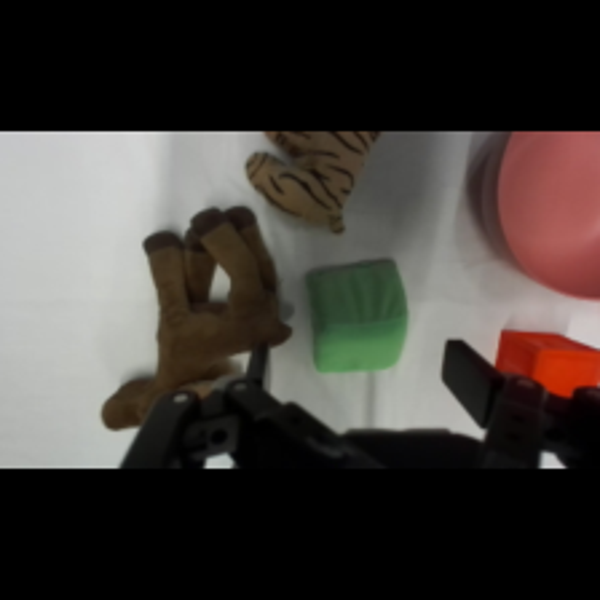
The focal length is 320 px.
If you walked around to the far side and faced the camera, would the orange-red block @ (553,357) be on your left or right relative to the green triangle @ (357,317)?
left
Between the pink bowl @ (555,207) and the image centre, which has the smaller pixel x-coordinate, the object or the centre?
the centre
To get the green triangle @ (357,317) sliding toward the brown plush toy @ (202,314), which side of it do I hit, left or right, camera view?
right
